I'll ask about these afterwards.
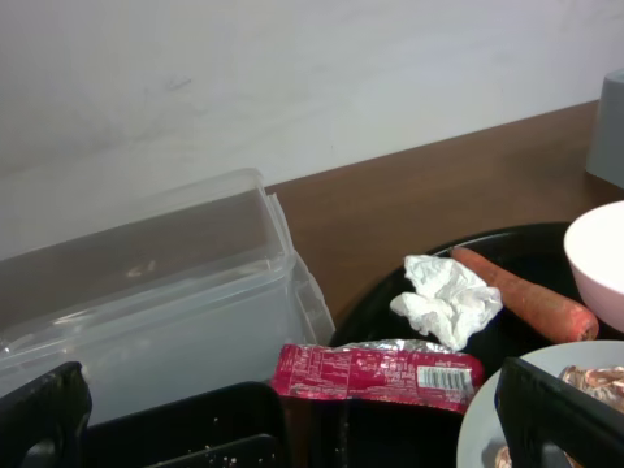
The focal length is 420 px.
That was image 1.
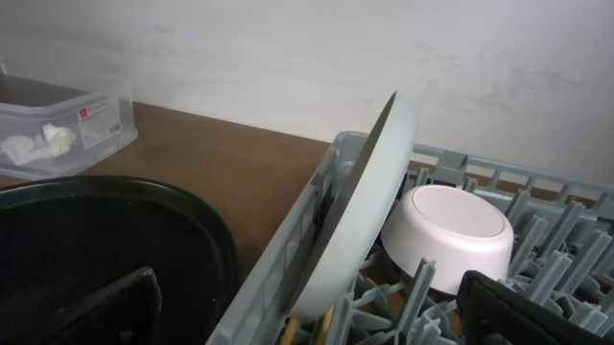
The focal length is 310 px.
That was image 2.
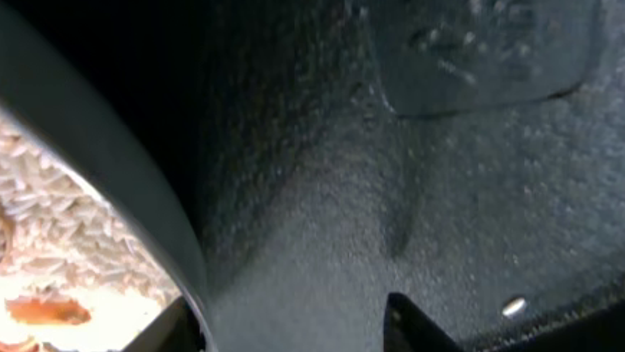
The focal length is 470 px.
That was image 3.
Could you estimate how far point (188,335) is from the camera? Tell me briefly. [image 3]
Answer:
The camera is 84 millimetres from point (188,335).
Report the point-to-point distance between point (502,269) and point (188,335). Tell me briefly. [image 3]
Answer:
They're about 62 millimetres apart.
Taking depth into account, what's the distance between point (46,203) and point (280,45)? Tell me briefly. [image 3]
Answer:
My estimate is 58 millimetres.
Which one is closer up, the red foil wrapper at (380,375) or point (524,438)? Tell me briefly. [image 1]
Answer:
Point (524,438), I think.
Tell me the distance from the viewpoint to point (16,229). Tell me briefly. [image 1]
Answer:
It's about 594 millimetres away.
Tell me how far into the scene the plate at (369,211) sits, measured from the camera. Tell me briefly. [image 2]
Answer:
I'd estimate 154 millimetres.
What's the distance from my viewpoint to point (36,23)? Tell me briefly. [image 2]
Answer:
About 739 millimetres.
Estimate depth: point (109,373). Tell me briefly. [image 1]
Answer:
About 253 millimetres from the camera.
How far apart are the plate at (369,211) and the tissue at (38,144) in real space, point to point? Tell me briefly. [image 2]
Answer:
About 447 millimetres apart.
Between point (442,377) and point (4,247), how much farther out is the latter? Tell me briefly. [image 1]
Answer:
Something like 332 millimetres.
